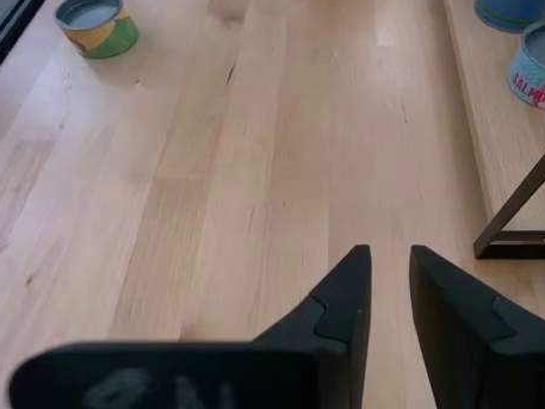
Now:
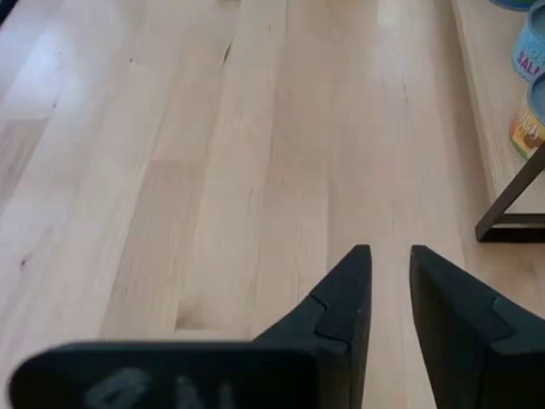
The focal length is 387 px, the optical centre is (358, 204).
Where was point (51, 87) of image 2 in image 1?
[59, 108]
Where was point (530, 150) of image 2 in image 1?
[525, 169]
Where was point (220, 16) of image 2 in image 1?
[223, 38]
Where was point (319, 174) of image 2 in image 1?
[320, 192]
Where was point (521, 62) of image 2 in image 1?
[516, 83]
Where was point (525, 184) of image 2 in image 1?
[522, 201]
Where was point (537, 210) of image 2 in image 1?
[533, 227]
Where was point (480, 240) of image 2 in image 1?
[478, 257]
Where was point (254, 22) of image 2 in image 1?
[257, 43]
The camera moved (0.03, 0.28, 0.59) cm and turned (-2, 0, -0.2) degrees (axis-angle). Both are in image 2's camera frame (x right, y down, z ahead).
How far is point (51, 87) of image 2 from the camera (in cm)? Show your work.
In image 1: (59, 108)
Lens distortion: small
Without the rotation = (59, 108) rotated by (2, 0, 0.2) degrees = (57, 92)
Disparity in x = 57 - 51 = 6 px, too small to triangulate
Estimated depth ≈ 33.9 cm
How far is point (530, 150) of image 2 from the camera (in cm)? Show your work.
In image 1: (525, 169)
Lens distortion: small
Without the rotation = (525, 169) rotated by (2, 0, 0.2) degrees = (526, 156)
Disparity in y = 156 - 150 = 6 px, too small to triangulate
Estimated depth ≈ 24.8 cm
